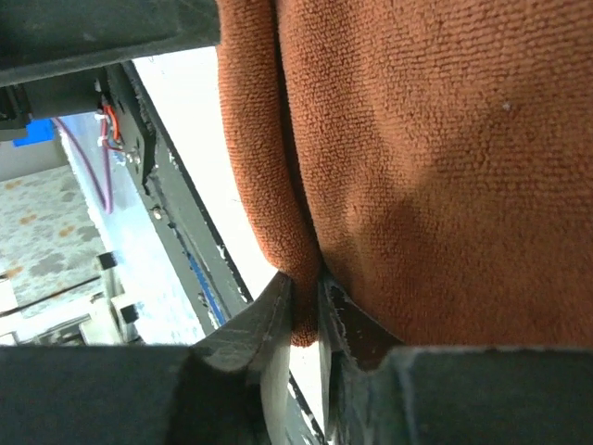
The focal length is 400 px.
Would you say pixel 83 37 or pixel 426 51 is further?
pixel 83 37

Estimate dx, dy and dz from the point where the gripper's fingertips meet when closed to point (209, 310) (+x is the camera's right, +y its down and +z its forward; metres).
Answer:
(-0.070, 0.048, 0.161)

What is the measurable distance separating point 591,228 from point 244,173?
0.093 metres

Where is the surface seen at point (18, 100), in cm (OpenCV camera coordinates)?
(-20.6, -9.0, 30.2)

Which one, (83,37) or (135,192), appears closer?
(83,37)

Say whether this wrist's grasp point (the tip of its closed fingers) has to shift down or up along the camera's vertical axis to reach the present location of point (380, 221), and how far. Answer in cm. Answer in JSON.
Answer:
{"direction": "up", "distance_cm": 2.0}

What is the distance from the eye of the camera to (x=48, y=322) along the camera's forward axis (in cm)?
210.3

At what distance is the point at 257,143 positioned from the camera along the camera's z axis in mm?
125

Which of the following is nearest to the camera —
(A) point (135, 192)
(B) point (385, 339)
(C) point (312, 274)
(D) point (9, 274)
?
(B) point (385, 339)

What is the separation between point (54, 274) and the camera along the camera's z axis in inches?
76.77

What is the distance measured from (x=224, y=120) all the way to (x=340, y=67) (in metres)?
0.042

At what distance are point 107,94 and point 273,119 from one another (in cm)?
27.1

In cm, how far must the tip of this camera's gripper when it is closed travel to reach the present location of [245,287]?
11.0

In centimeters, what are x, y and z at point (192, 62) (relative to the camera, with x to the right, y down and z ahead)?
(-5.4, -8.3, 21.2)

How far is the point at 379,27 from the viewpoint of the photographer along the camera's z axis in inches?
3.62

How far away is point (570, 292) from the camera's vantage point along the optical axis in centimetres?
7.6

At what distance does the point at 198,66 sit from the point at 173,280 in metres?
0.236

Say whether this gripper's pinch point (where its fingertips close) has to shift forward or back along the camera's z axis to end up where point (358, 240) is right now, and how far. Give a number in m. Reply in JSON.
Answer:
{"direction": "back", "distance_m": 0.030}

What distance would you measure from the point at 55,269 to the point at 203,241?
200.9 centimetres

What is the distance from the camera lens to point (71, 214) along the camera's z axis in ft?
6.687

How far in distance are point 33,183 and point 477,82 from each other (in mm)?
2391

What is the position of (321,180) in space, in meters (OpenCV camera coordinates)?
(0.007, -0.013, 0.120)

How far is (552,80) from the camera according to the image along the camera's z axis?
0.221 ft

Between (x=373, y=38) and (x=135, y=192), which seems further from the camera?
(x=135, y=192)

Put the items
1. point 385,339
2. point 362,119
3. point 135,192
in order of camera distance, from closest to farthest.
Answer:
point 385,339 < point 362,119 < point 135,192

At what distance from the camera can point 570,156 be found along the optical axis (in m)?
0.069

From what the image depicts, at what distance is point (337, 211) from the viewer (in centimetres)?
12.2
